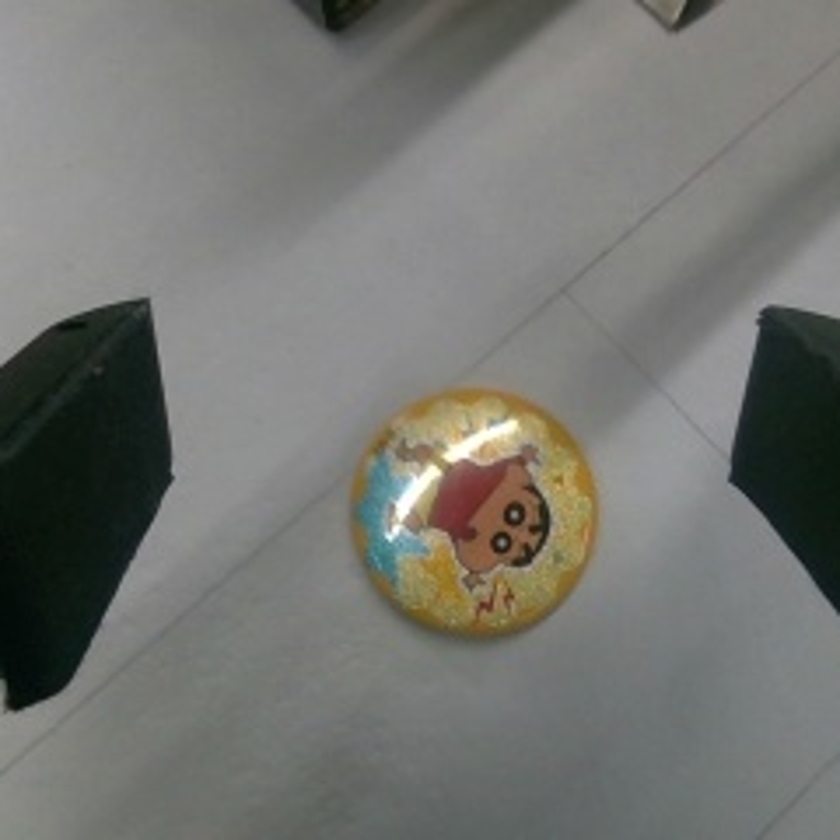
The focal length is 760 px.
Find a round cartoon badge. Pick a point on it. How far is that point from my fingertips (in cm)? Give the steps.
Where the fingertips would meet: pixel (436, 387), depth ≈ 10.8 cm
Round cartoon badge: pixel (470, 488), depth ≈ 13.5 cm
Forward = object depth - fingertip depth = 13.5 - 10.8 = 2.7 cm
Right of the fingertips ≈ 0.7 cm
Down from the fingertips ≈ 1.7 cm
Total distance = √(forward² + right² + down²) = √(2.7² + 0.7² + 1.7²) = 3.3 cm
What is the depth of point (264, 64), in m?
0.16
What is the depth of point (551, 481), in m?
0.14
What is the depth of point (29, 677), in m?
0.07
